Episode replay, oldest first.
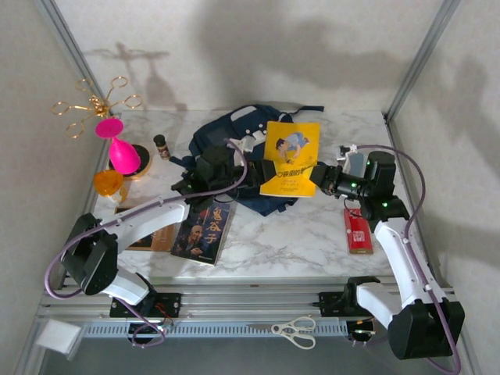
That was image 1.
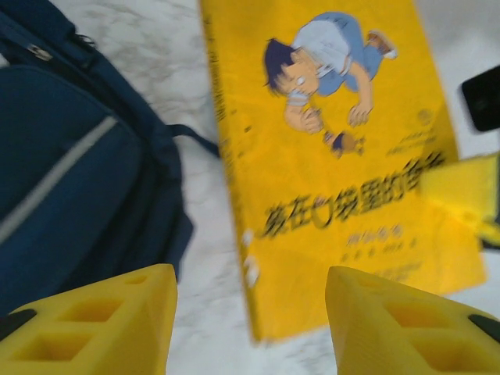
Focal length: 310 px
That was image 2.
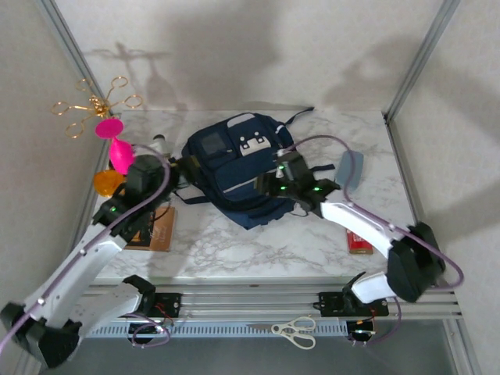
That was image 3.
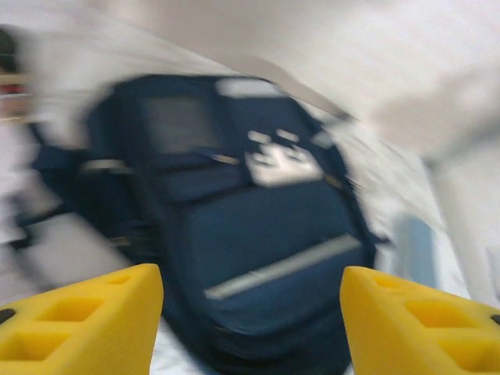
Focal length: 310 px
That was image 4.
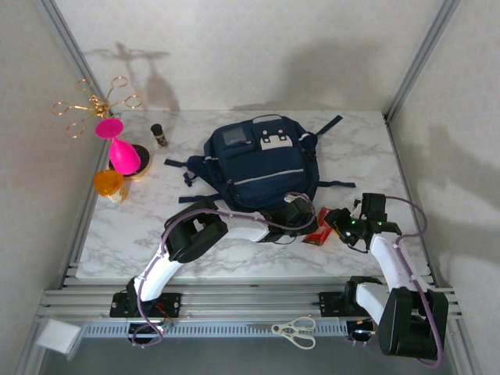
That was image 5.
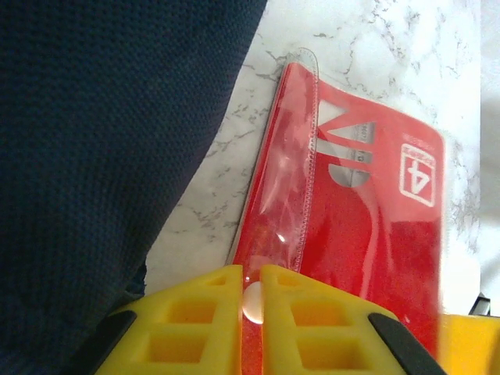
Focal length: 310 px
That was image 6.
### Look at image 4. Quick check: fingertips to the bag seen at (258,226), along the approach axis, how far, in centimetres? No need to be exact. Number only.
24

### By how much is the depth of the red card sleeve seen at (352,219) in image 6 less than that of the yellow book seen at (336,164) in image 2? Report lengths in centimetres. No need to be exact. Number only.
3

